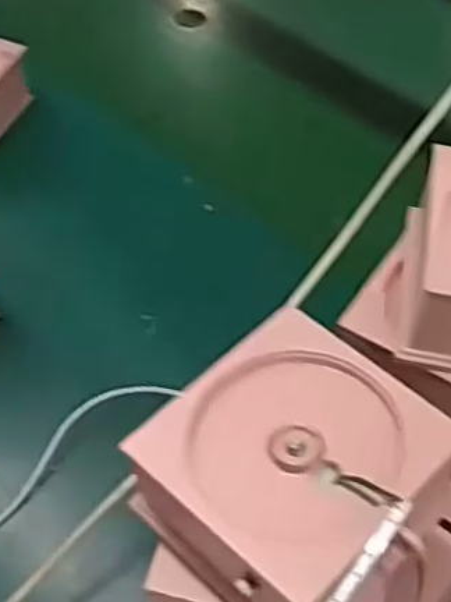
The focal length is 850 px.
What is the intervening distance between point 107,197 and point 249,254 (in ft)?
0.45

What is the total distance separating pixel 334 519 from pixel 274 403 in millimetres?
57

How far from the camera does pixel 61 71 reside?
1417mm

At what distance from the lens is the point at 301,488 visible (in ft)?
1.12

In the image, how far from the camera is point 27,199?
0.74m

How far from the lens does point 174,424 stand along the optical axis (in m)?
0.36

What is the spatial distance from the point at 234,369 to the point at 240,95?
47.7cm

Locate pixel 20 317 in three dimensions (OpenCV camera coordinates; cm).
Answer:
(-16.8, 1.4, 71.3)

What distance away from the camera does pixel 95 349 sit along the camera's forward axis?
73.1 cm

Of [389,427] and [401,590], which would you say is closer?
[389,427]

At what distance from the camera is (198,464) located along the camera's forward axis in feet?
1.14

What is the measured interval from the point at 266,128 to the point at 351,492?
0.51 metres

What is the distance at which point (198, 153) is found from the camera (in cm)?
76.1

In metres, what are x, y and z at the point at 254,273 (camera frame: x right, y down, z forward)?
(0.027, -0.024, 0.779)

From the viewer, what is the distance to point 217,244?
765 mm

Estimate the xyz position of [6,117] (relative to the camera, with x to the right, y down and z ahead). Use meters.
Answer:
(-0.191, -0.159, 0.766)

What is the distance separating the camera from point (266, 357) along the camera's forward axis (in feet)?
1.21

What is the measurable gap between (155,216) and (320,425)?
42.4cm
